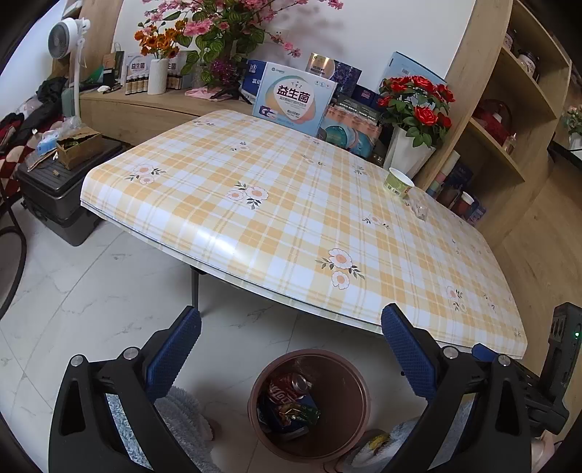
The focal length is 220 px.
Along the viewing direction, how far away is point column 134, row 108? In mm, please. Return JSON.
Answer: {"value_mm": 721}
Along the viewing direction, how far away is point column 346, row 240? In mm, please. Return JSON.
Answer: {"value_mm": 355}
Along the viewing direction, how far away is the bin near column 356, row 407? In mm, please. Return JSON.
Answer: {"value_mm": 395}
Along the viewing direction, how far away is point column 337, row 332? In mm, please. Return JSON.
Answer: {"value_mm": 787}
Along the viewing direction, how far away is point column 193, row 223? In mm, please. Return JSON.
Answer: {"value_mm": 281}
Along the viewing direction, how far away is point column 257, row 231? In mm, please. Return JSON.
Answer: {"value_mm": 307}
